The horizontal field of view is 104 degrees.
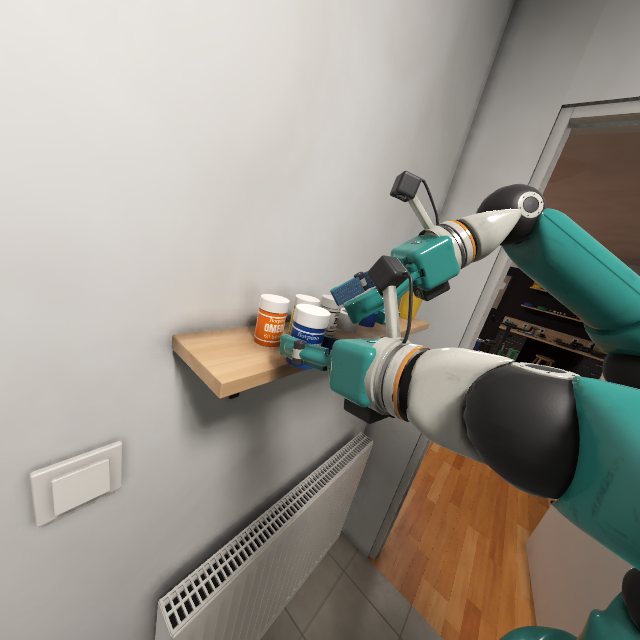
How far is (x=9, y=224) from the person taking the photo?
0.217 metres

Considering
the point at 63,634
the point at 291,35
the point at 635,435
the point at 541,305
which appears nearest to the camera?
the point at 635,435

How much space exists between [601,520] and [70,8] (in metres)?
0.467

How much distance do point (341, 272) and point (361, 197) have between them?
174 millimetres

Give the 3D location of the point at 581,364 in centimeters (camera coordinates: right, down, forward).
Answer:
(453.3, 77.1, 430.2)

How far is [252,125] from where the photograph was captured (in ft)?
1.103

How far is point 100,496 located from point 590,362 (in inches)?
247.52

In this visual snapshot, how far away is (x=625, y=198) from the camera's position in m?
2.025

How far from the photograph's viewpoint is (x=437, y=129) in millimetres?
714

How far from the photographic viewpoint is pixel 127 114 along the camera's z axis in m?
0.246

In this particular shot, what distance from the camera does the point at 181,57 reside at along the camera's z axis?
260mm

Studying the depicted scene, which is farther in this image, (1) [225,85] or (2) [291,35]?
(2) [291,35]

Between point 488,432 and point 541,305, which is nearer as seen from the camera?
point 488,432

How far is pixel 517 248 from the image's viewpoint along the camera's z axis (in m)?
0.324

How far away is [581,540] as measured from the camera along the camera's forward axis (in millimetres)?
1149

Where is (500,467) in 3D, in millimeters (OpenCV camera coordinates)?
(99, 81, 136)

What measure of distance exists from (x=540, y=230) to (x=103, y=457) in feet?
2.050

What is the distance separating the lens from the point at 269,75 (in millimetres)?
330

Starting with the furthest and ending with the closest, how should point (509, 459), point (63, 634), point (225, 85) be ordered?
point (63, 634)
point (225, 85)
point (509, 459)

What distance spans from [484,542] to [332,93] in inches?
90.46

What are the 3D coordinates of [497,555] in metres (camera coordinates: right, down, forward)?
(1.053, 1.397, 1.472)

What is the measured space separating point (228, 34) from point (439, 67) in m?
0.596

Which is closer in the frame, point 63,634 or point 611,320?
point 611,320
